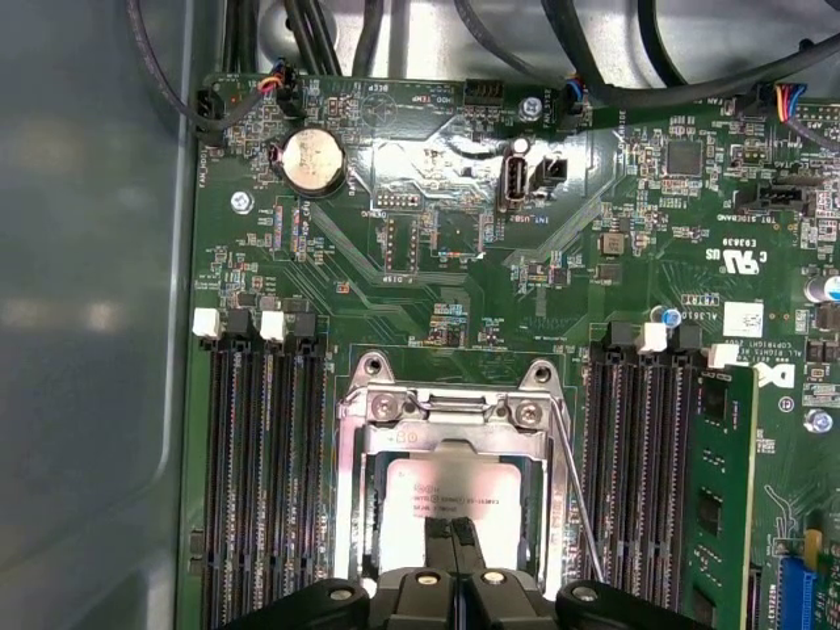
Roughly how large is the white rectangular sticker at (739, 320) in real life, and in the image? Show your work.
True span ≈ 1.3 cm
Edge pixels: (723, 320), (763, 320)
Span in pixels = 763 - 723 = 40 px
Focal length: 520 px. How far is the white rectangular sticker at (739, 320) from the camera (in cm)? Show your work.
Distance from the camera = focal length × true span / span in pixels = 520 × 1.3 / 40 = 16.9 cm
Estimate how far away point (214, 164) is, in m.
0.173
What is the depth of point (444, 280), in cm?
17.2
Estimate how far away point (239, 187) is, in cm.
17.3
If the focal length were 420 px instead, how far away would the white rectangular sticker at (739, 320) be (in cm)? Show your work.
Distance from the camera = focal length × true span / span in pixels = 420 × 1.3 / 40 = 13.7 cm
